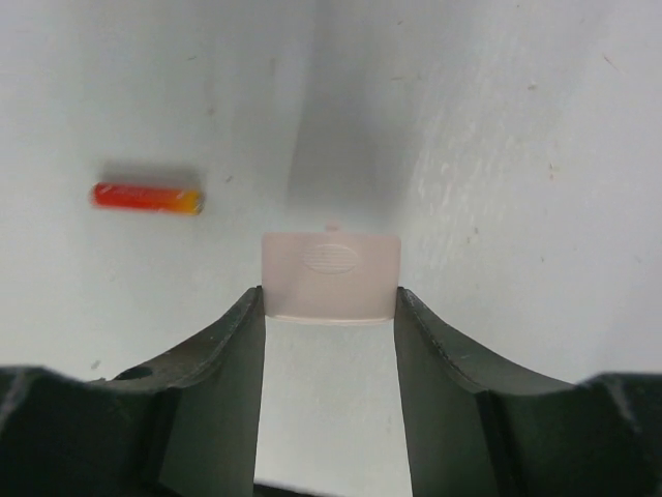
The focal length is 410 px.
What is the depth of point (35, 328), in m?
0.202
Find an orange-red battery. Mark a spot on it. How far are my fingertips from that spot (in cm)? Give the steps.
Where the fingertips would meet: at (332, 297), depth: about 14.9 cm
Orange-red battery: at (111, 196), depth: about 16.2 cm
Forward = object depth - fingertip depth = 16.2 - 14.9 = 1.3 cm
Right of the fingertips: about -9.0 cm
Down from the fingertips: about -3.9 cm
Straight-line distance = sqrt(forward^2 + right^2 + down^2) = sqrt(1.3^2 + (-9.0)^2 + (-3.9)^2) = 9.9 cm
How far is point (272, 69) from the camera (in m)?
0.148
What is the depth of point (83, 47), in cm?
14.8
